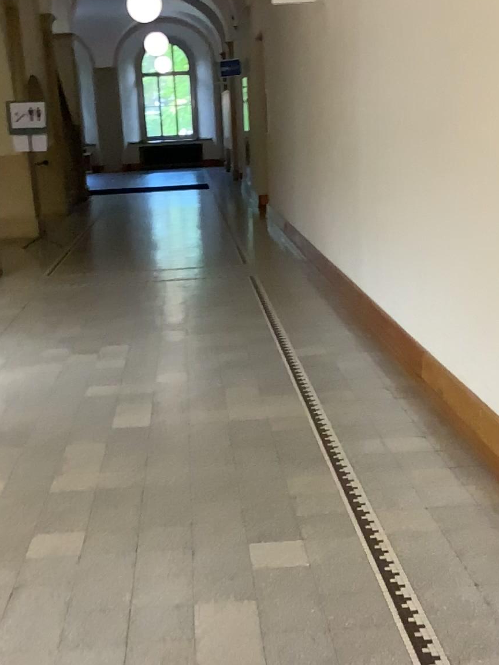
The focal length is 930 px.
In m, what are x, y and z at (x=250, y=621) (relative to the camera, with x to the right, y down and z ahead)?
(0.00, 0.87, 2.77)

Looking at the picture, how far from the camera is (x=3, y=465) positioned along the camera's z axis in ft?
13.6

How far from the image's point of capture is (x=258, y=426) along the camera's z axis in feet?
14.9

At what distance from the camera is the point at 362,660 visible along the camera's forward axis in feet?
8.37

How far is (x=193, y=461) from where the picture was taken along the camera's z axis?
414cm

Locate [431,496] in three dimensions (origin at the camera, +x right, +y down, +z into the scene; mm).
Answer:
(718, 645, 3652)

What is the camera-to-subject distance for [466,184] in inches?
165

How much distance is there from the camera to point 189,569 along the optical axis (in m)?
3.13

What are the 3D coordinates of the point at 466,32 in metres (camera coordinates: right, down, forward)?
(0.95, -1.31, 4.11)

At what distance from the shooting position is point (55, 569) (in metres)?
3.15

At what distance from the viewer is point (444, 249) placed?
4.59 meters

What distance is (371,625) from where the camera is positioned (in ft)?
8.95
